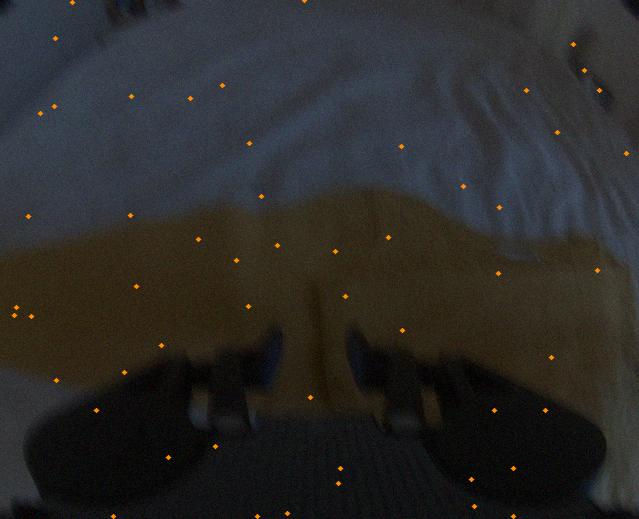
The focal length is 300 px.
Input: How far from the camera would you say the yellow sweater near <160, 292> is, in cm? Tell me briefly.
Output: I'd say 18.8 centimetres.
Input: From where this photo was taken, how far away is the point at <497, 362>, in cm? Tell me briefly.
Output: The point at <497, 362> sits about 18.7 centimetres away.
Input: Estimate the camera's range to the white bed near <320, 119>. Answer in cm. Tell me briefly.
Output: I'd say 29.6 centimetres.
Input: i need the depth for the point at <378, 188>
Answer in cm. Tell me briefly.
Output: Somewhere near 24.3 centimetres.
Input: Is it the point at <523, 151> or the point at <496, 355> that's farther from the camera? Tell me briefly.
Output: the point at <523, 151>
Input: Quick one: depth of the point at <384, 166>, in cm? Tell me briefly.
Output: Around 26.9 centimetres.
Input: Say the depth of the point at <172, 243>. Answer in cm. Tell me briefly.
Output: I'd say 20.7 centimetres.
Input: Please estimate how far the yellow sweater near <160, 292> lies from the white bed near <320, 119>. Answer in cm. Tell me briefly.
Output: 23.7 centimetres
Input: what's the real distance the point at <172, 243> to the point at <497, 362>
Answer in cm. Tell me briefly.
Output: Somewhere around 26.4 centimetres.
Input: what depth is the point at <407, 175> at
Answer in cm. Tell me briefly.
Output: It's about 26.8 centimetres away.
